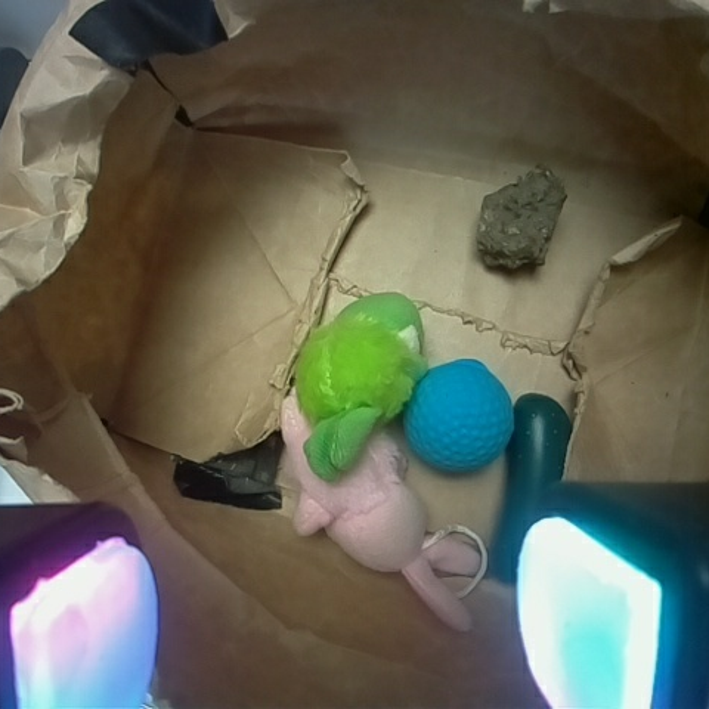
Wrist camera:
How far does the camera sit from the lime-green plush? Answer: 6.3 inches
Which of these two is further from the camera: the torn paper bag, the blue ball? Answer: the torn paper bag
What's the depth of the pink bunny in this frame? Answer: 6.9 inches
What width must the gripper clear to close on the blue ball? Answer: 1.6 inches
